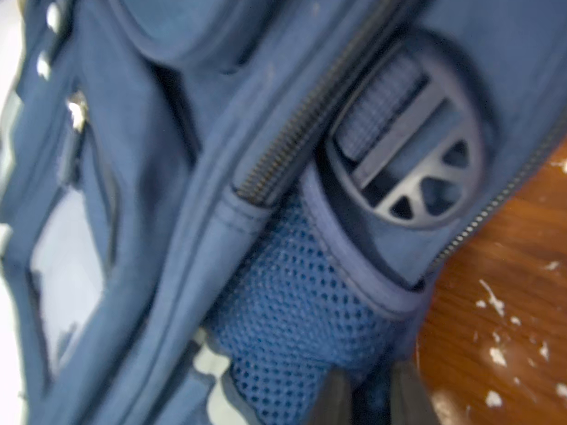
Question: Please report the distance between the lens and the point at (x=482, y=1). A rough figure will do.
Answer: 2 inches.

Question: which one is more distant the point at (x=252, y=304) or the point at (x=271, y=111)
Answer: The point at (x=252, y=304).

Question: Distance from the point at (x=502, y=408) to the point at (x=151, y=32)? A rough figure will do.
Answer: 6 inches.

